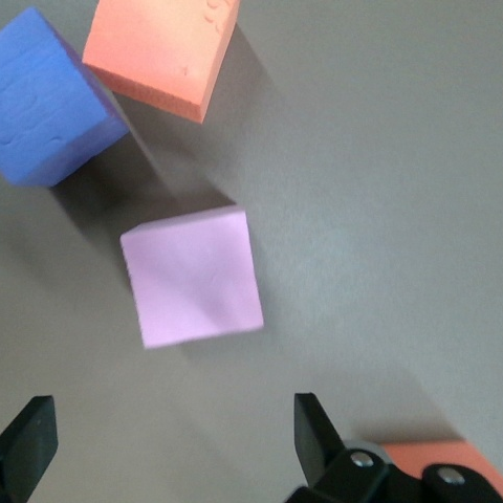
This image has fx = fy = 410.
Is a leftward sweep from the image centre the one that risks meeting the orange block at 156,51?
yes
Is the horizontal gap from the orange block at 156,51 to the left edge bigger than half the image width?
no
